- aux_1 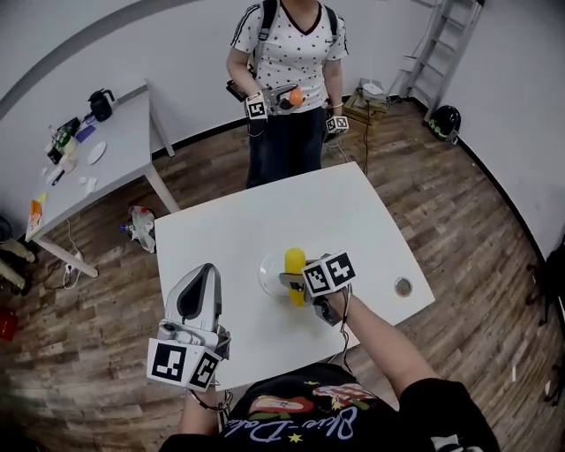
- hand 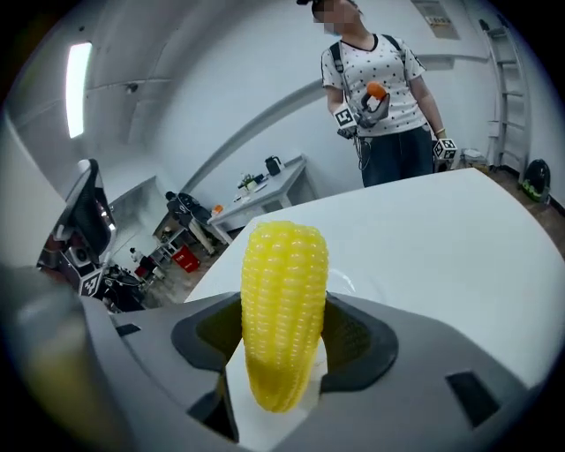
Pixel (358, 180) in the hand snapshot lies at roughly 1.56 m from the camera.
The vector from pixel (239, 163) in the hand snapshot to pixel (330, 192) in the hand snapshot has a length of 1.44 m.
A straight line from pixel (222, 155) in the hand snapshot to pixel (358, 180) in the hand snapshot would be 2.03 m long.
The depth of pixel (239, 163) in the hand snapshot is 1.90 m.
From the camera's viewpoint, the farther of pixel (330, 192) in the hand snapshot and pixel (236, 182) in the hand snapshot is pixel (236, 182) in the hand snapshot.
